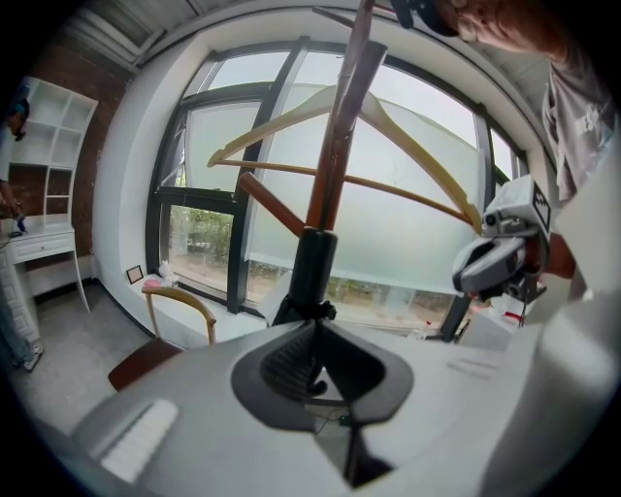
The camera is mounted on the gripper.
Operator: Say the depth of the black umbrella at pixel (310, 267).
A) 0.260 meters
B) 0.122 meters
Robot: B)
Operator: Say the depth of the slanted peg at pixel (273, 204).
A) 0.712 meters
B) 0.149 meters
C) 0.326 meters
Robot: B)
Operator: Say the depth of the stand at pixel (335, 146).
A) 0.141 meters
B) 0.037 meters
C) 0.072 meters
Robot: A)
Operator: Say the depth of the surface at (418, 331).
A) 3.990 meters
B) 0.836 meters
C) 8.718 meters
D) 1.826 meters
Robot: B)
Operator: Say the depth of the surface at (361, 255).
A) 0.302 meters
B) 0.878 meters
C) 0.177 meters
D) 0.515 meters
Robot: B)
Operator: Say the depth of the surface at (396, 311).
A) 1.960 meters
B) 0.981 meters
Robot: B)
